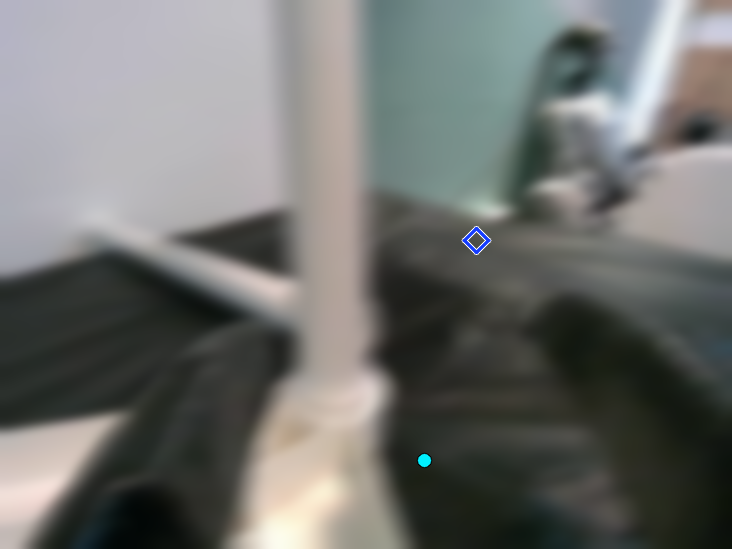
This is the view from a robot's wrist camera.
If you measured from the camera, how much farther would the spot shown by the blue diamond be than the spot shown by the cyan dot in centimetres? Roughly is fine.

28

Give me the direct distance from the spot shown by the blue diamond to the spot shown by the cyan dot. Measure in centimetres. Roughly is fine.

32

